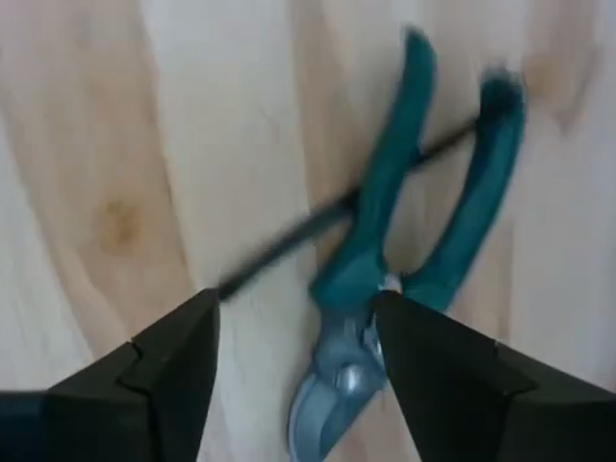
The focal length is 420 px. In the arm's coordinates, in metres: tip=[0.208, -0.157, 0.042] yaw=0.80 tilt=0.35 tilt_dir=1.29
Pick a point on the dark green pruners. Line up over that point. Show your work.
Dark green pruners: pixel (363, 268)
Where the gripper would land: (252, 264)
Offset right in the image ~ 0.038 m
Offset up in the image ~ -0.002 m
Image right, in the arm's axes = (cos(yaw), sin(yaw)) = (cos(0.80), sin(0.80)) = (0.697, 0.717)
Image up, in the arm's axes = (-sin(yaw), cos(yaw)) = (-0.717, 0.697)
Move = offset right * image right + offset up * image up = 0.038 * (0.697, 0.717) + (-0.002) * (-0.717, 0.697) = (0.028, 0.026) m
Goal = tip + move = (0.208, -0.157) + (0.028, 0.026) = (0.236, -0.131) m
Length of the move = sqrt(0.028**2 + 0.026**2) = 0.038 m
Lined up to begin with (within 0.02 m)? 0.038 >= 0.02, so no
